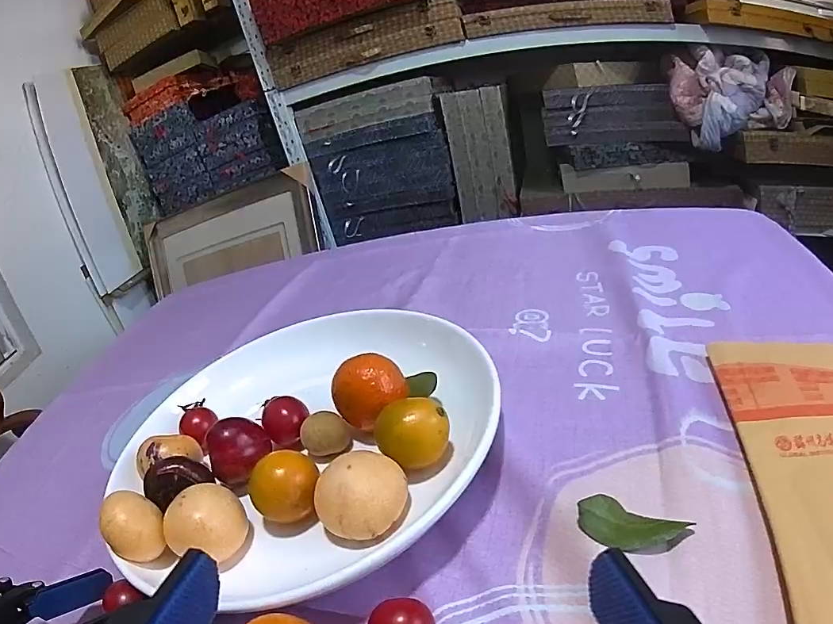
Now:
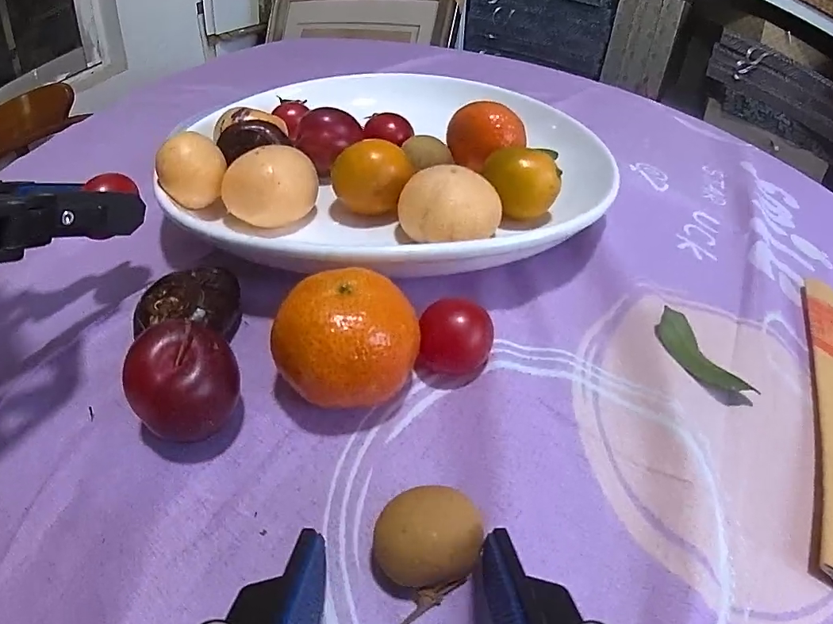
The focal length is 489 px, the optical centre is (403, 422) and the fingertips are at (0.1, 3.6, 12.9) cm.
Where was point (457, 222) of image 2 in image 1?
[369, 517]
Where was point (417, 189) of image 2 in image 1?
[325, 496]
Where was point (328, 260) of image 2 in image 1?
[276, 609]
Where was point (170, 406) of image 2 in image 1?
out of view
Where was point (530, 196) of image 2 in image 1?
[424, 450]
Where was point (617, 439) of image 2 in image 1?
out of view
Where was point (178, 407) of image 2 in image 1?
out of view
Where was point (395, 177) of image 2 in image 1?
[304, 486]
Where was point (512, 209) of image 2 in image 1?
[413, 466]
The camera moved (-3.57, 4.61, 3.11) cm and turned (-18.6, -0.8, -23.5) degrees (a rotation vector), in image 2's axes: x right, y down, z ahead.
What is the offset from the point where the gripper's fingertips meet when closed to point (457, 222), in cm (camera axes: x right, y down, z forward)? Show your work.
Match in image 1: (369, 517)
Lens distortion: too large to triangulate
Depth by eye: about 18.8 cm
Right of the camera: about 2.2 cm
Down from the camera: about -8.2 cm
Offset = (right, down, depth) - fingertips = (2.2, -8.2, 18.8) - (0.1, 3.6, 12.9) = (2.1, -11.8, 5.9) cm
Between the fingers? no
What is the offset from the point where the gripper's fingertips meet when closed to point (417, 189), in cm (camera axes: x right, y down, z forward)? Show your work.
Match in image 1: (325, 496)
Lens distortion: too large to triangulate
Depth by eye: about 19.2 cm
Right of the camera: about 0.6 cm
Down from the camera: about -10.0 cm
Offset = (right, down, depth) - fingertips = (0.6, -10.0, 19.2) - (0.1, 3.6, 12.9) = (0.5, -13.6, 6.3) cm
Between the fingers? no
